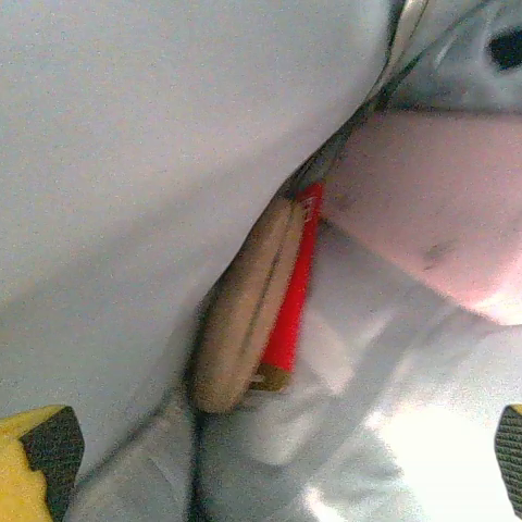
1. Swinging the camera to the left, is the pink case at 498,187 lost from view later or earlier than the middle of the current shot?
earlier
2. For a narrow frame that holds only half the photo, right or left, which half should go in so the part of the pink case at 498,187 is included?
right
